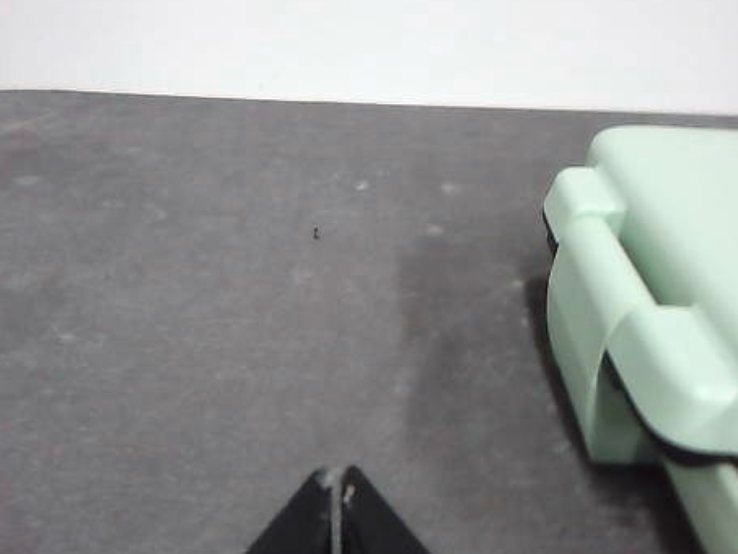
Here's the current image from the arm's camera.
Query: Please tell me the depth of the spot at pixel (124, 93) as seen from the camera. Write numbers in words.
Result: Seventy centimetres
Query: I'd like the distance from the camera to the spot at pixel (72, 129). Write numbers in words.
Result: Sixty-one centimetres
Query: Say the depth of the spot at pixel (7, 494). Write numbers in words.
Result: Twenty-seven centimetres
